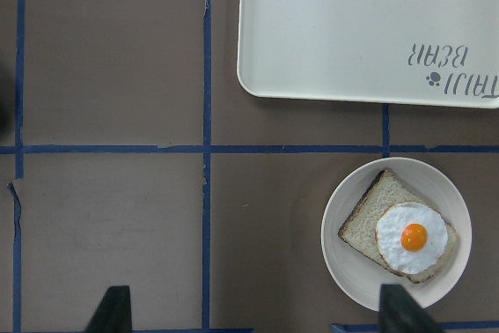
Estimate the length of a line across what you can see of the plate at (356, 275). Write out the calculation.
True size ≈ 19.7 cm
Opposite edges: (321, 238), (471, 228)
Apparent size = √((471 - 321)² + (238 - 228)²) = 150 px
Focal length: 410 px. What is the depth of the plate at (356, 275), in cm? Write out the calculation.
Depth = focal length × true size / apparent size = 410 × 19.7 / 150 = 53.8 cm
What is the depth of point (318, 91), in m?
0.54
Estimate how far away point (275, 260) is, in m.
0.53
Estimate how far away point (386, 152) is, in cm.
54.6
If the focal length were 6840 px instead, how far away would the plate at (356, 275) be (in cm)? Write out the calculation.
Depth = focal length × true size / apparent size = 6840 × 19.7 / 150 = 898.3 cm
